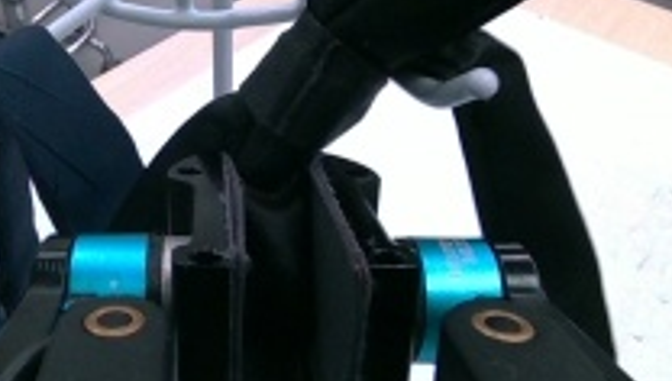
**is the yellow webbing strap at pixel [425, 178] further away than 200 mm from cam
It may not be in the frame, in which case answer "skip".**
skip

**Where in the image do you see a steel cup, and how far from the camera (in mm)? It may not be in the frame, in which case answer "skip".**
skip

